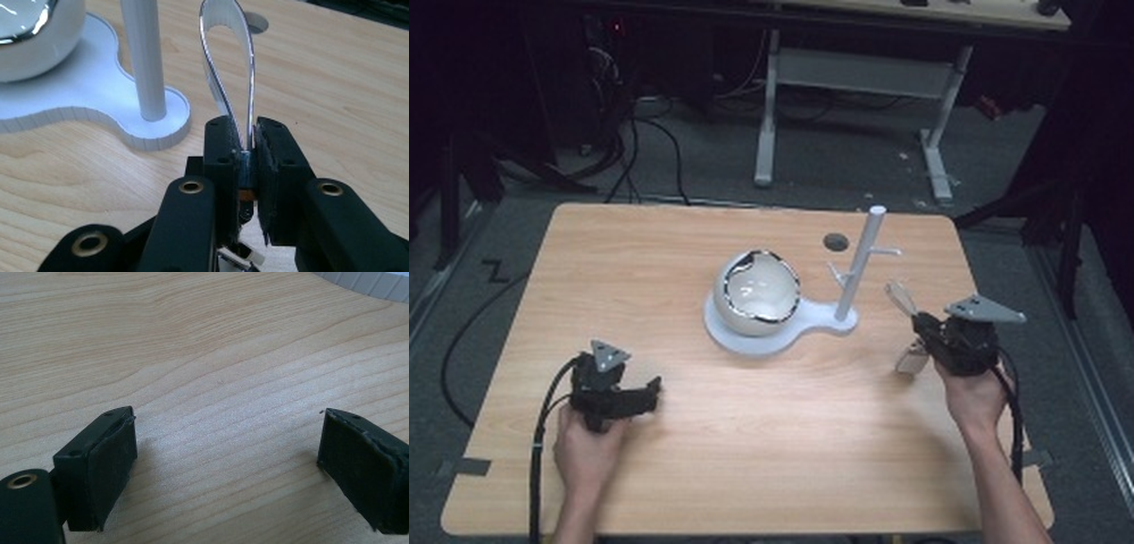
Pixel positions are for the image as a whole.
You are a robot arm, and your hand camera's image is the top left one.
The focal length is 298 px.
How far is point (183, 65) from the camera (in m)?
0.295
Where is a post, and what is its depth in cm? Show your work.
Position in the image: (138, 35)
Edge pixels: (128, 45), (160, 43)
Size in the image = sqrt((160 - 128)^2 + (45 - 43)^2) = 32 px
True size: about 1.9 cm
Depth = focal length * true size / size in the image = 298 * 1.9 / 32 = 17.7 cm
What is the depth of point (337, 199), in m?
0.068
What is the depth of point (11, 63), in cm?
20.9
